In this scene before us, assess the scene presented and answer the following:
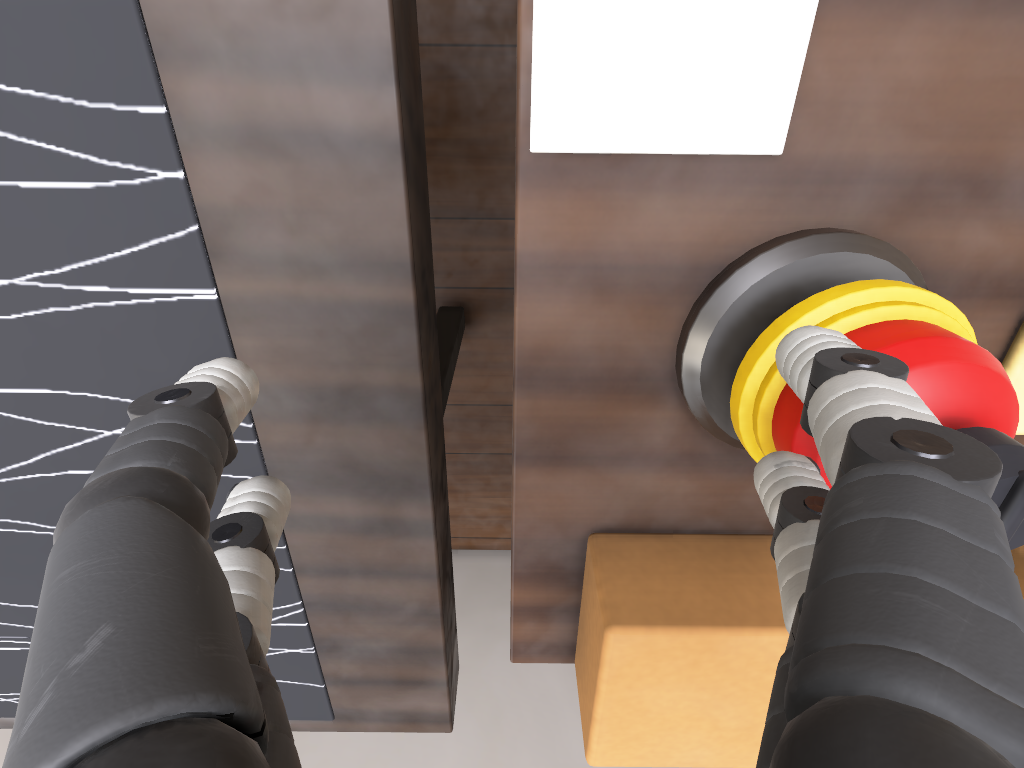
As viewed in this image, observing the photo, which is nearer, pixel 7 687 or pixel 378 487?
pixel 378 487

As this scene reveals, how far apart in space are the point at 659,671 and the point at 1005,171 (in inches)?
9.38

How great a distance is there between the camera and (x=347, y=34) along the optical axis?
0.16 m

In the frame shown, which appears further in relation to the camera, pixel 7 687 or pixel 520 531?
pixel 7 687

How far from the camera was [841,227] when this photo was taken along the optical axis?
190 mm

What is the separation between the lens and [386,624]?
0.979 feet

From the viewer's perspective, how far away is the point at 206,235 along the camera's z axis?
0.632 ft

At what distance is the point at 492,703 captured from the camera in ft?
3.09

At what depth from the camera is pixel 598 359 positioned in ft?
0.71

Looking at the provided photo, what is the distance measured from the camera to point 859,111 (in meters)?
0.17

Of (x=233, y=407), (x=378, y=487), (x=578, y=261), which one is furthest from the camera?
(x=378, y=487)

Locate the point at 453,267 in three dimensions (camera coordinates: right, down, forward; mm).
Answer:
(-111, -221, 943)

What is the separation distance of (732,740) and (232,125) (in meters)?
0.35

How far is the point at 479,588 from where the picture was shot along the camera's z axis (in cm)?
117.5

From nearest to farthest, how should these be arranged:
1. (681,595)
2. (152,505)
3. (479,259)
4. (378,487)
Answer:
(152,505) → (681,595) → (378,487) → (479,259)

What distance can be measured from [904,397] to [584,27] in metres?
0.14

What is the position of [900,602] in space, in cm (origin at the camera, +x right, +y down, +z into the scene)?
(3.7, 2.1, 4.7)

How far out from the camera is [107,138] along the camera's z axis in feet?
0.57

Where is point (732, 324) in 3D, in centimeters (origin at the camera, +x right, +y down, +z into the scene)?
(8.6, -2.3, 19.4)

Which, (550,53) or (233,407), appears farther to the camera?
(550,53)

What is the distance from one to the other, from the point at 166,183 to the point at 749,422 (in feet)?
0.75

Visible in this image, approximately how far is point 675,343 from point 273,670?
0.31m

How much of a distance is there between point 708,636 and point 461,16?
0.88 metres
